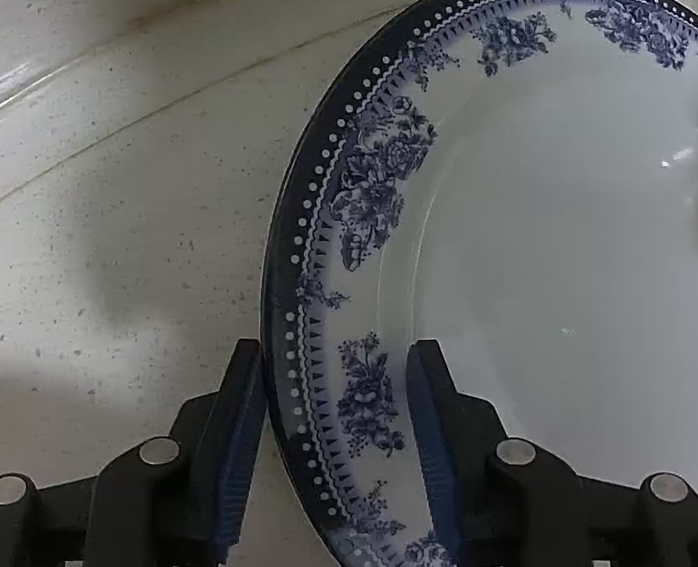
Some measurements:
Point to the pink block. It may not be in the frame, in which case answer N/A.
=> N/A
Between the point at (294, 404) and the point at (321, 498), how far is it, in mm? No need to be exact. Answer in a sentence.
=> A straight line from the point at (321, 498) to the point at (294, 404) would be 22 mm long.
